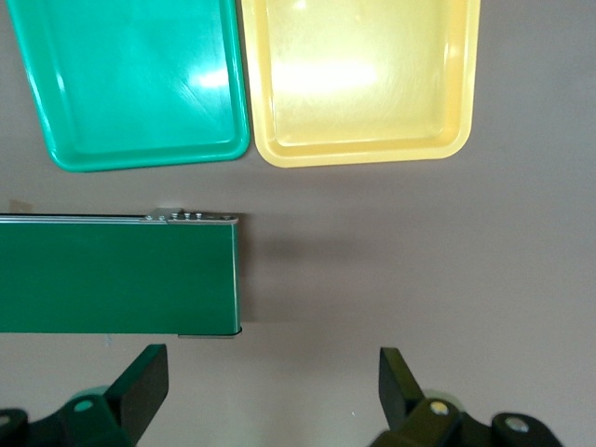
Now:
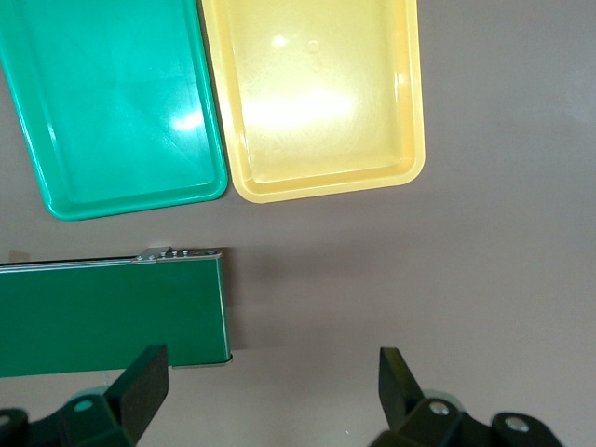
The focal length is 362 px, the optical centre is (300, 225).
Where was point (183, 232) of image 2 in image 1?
[197, 193]
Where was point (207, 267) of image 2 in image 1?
[221, 233]
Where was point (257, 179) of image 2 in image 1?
[281, 140]
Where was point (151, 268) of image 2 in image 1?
[160, 230]
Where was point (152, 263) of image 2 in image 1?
[162, 224]
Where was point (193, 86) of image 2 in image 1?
[217, 28]
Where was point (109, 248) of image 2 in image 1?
[116, 204]
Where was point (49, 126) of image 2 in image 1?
[55, 64]
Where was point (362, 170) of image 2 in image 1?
[398, 139]
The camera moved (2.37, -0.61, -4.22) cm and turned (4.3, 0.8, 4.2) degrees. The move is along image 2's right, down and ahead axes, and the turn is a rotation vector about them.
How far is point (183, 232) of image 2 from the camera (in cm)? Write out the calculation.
Match in image 1: (197, 193)
Lens distortion: small
With the camera's turn undone = (197, 193) rotated by (-4.3, -0.8, -4.2) degrees = (191, 228)
Shift in x = 191 - 183 = 8 px, too small to triangulate
Depth ~ 52.8 cm
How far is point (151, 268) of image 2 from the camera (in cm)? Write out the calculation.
Match in image 1: (160, 230)
Lens distortion: small
With the camera's turn undone = (160, 230) rotated by (-4.3, -0.8, -4.2) degrees = (155, 268)
Shift in x = 155 - 151 = 4 px, too small to triangulate
Depth ~ 46.6 cm
